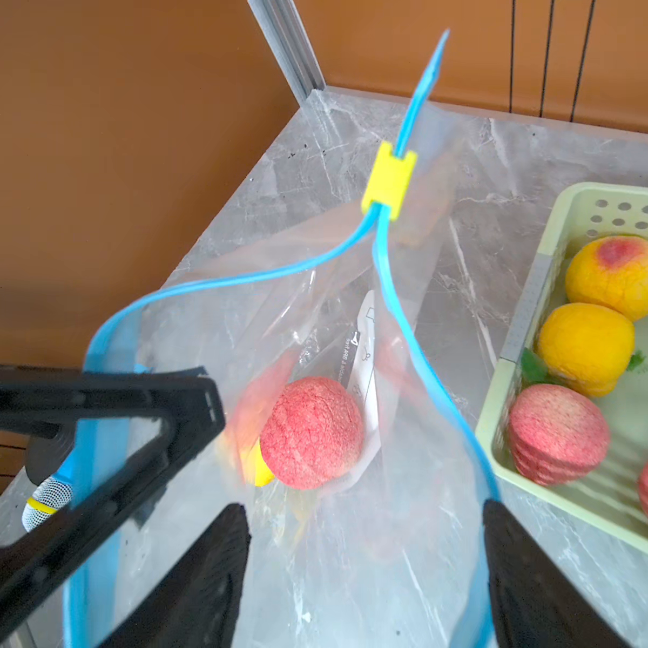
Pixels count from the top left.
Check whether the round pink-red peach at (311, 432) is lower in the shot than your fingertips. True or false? False
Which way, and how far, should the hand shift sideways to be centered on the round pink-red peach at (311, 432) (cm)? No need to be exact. left: 4
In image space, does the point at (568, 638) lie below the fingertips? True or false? True
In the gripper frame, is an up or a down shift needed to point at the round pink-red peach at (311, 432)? down
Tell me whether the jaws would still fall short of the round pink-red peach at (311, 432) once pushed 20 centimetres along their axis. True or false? False
